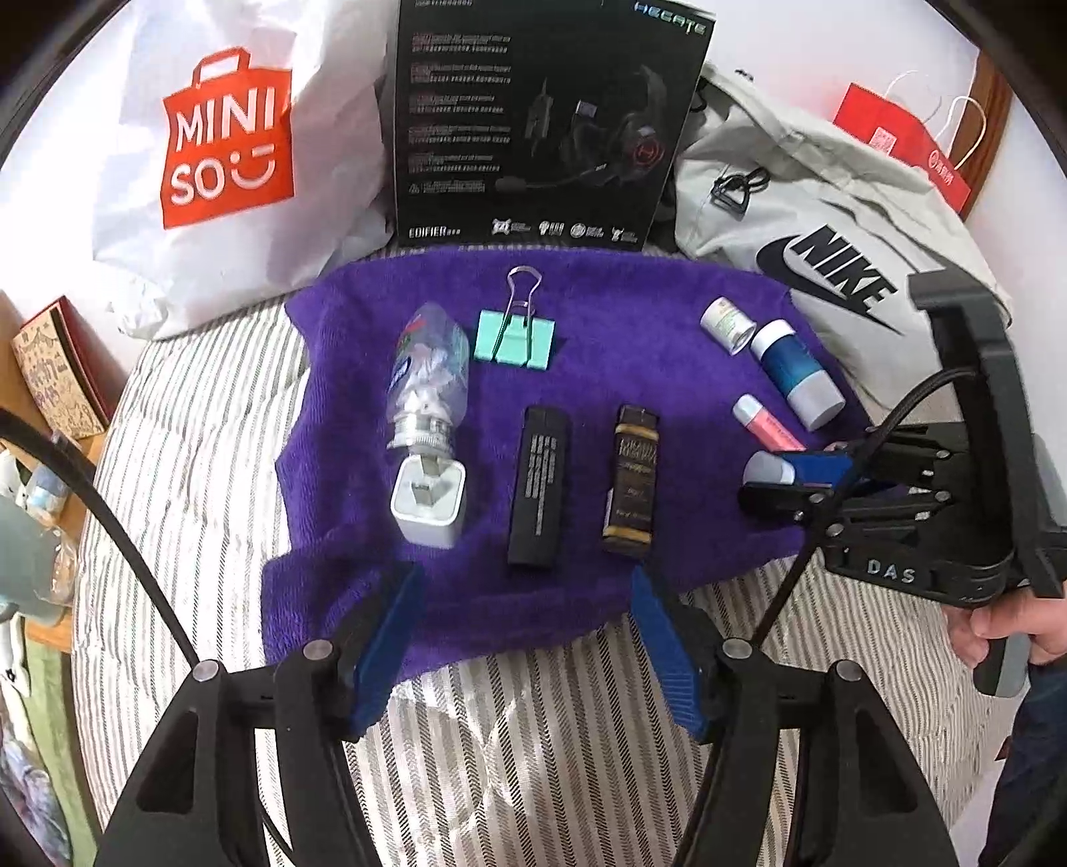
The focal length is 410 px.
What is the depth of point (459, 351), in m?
0.20
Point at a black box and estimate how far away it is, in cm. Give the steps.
Position in the image: (546, 431)
Endpoints: (516, 484), (564, 489)
Span in pixels = √((564 − 516)² + (489 − 484)²) = 48 px
Real span ≈ 2.1 cm
Distance = focal length × real span ÷ span in pixels = 410 × 2.1 ÷ 48 = 17.9 cm
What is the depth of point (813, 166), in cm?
20.2
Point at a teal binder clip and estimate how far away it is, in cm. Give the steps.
Position in the image: (509, 338)
Endpoints: (483, 310), (552, 321)
Span in pixels = √((552 − 483)² + (321 − 310)²) = 70 px
Real span ≈ 3.8 cm
Distance = focal length × real span ÷ span in pixels = 410 × 3.8 ÷ 70 = 22.3 cm
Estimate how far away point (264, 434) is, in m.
0.19
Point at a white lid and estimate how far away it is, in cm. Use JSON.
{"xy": [772, 332], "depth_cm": 23.5}
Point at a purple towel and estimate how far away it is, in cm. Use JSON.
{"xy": [631, 341], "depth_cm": 24.8}
